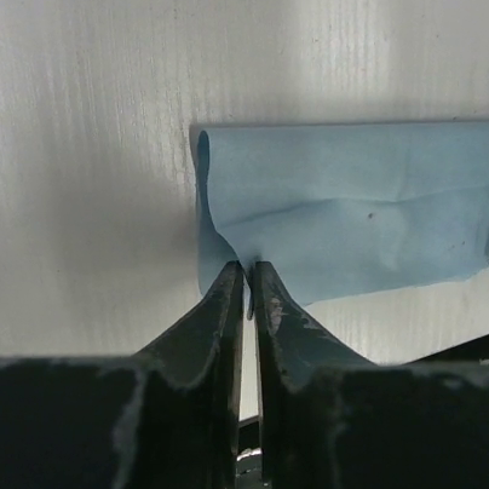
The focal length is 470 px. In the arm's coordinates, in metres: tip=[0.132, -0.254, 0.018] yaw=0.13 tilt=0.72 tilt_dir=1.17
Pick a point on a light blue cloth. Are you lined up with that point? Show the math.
Light blue cloth: pixel (356, 208)
Where the gripper would land if it went straight down: (235, 261)
Error right in the image ~ 0.045 m
Error up in the image ~ 0.013 m
Image right, in the arm's axes = (cos(yaw), sin(yaw)) = (cos(0.13), sin(0.13)) = (0.992, 0.130)
Image up, in the arm's axes = (-sin(yaw), cos(yaw)) = (-0.130, 0.992)
Move = error right * image right + error up * image up = 0.045 * (0.992, 0.130) + 0.013 * (-0.130, 0.992) = (0.043, 0.019) m
New position = tip + move = (0.132, -0.254) + (0.043, 0.019) = (0.175, -0.235) m
Distance to move = sqrt(0.043**2 + 0.019**2) = 0.047 m
Lined up (within 0.02 m)? 0.047 >= 0.02, so no
